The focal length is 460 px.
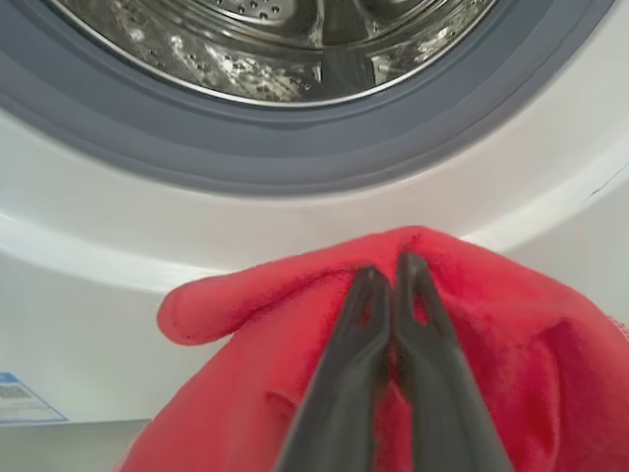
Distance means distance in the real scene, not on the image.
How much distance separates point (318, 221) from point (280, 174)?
0.04 meters

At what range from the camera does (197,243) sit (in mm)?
303

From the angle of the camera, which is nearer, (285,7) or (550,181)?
(550,181)

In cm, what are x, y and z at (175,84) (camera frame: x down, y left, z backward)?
(-9.5, 8.6, -29.5)

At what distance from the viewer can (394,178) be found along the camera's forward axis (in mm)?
258

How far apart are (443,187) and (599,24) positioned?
0.383 ft

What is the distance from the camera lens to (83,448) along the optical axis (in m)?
0.47

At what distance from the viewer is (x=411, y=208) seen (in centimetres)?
27.5

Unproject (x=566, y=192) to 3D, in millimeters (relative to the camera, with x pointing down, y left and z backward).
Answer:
(-24, -146, -247)

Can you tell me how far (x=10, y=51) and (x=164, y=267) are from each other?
0.14m

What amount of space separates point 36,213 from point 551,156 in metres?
0.29

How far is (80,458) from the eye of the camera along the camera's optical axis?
0.46 meters

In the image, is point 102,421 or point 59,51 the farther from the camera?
point 102,421

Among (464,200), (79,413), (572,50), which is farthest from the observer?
(79,413)

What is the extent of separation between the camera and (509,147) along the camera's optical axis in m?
0.24

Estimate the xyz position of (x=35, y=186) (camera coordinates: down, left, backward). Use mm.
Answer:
(-27, 146, -265)

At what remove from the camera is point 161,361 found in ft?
1.25

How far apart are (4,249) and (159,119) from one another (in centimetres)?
11.1

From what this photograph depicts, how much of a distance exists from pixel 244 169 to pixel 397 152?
83mm

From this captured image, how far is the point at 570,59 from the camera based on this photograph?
0.643 ft

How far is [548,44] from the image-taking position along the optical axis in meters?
0.19

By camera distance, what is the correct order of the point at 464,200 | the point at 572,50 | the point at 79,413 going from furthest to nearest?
1. the point at 79,413
2. the point at 464,200
3. the point at 572,50
